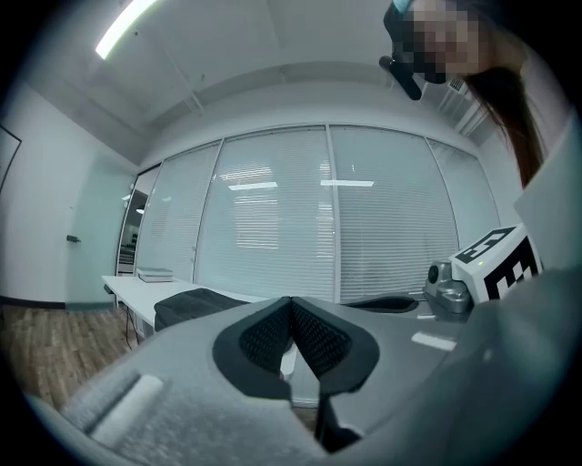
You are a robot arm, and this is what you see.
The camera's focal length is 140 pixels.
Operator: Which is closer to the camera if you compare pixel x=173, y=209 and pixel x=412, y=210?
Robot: pixel x=412, y=210
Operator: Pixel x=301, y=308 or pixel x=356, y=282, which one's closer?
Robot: pixel x=301, y=308
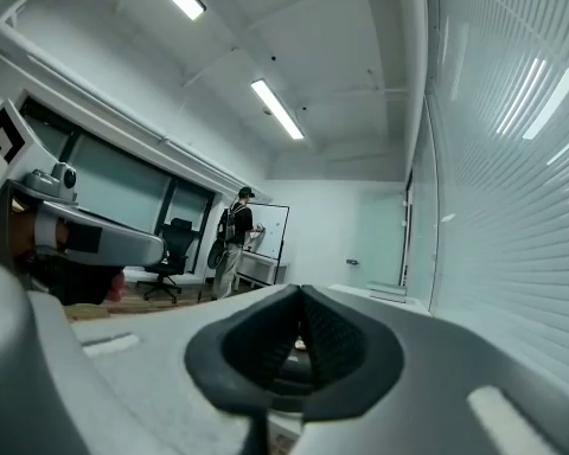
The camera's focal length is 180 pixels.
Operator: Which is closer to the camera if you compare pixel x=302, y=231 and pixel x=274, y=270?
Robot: pixel x=274, y=270
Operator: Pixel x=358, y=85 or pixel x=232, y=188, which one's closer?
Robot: pixel x=358, y=85
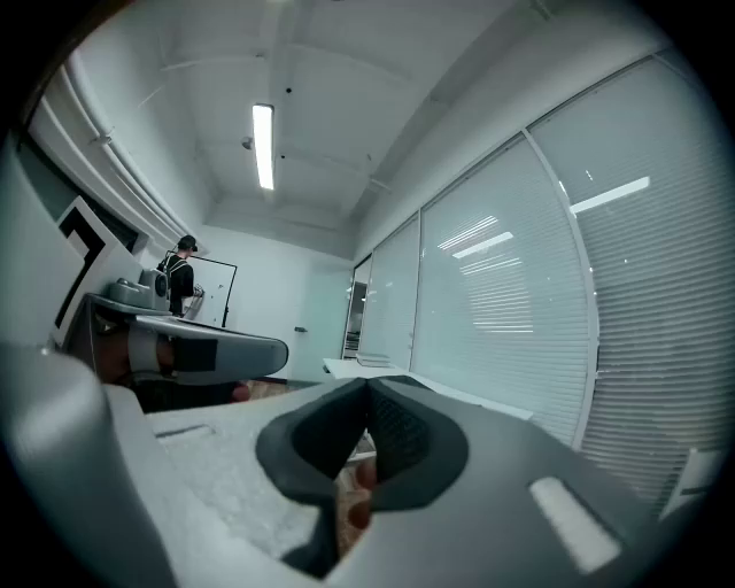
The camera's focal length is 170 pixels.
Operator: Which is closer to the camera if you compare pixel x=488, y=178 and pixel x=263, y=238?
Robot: pixel x=488, y=178
